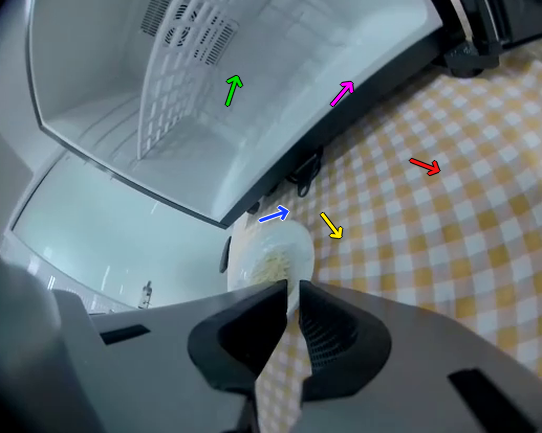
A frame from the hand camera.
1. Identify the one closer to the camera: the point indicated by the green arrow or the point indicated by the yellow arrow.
point indicated by the yellow arrow
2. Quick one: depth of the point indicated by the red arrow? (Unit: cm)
6.7
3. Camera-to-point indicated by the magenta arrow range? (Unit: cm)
9.2
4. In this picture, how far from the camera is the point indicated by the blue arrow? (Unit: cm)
22.0
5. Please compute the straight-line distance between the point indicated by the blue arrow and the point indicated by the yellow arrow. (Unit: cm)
10.3
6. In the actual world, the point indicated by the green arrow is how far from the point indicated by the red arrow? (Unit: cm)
34.9
